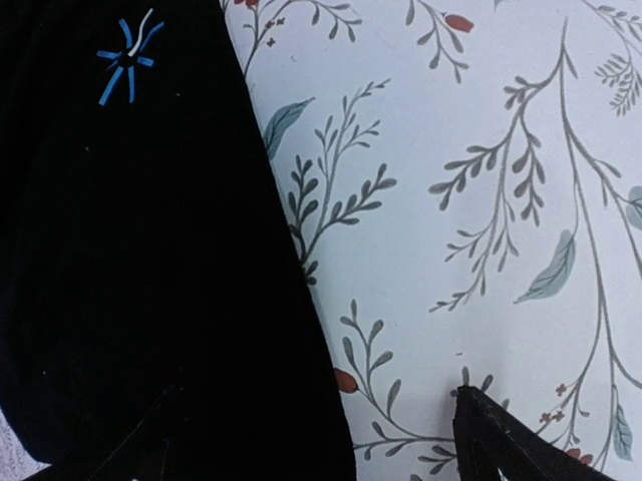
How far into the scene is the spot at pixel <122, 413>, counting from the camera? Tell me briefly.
From the lens, the spot at pixel <122, 413> is about 13.7 cm away.
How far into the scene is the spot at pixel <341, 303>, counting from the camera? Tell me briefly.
From the lens, the spot at pixel <341, 303> is about 11.0 cm away.
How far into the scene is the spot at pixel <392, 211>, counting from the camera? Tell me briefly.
From the lens, the spot at pixel <392, 211> is about 10.5 cm away.
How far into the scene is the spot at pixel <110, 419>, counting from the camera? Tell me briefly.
From the lens, the spot at pixel <110, 419> is about 14.0 cm away.
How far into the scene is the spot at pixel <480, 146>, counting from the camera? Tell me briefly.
From the lens, the spot at pixel <480, 146> is about 9.7 cm away.
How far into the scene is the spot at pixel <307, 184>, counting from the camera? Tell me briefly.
From the lens, the spot at pixel <307, 184> is about 11.4 cm away.
